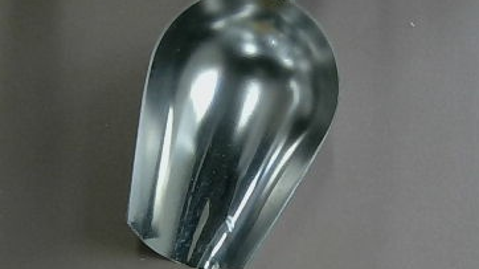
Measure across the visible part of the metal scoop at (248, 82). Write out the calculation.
Actual size: about 9.5 cm
Endpoints: (149, 68), (337, 96)
Size in the image = sqrt((337 - 149)^2 + (96 - 68)^2) = 190 px
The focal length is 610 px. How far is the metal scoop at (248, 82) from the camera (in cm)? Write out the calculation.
Depth = focal length * actual size / size in the image = 610 * 9.5 / 190 = 30.5 cm
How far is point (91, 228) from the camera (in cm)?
34.0
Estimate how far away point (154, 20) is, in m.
0.348
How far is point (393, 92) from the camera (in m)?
0.350
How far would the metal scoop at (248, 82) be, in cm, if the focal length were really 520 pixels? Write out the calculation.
Depth = focal length * actual size / size in the image = 520 * 9.5 / 190 = 26.0 cm
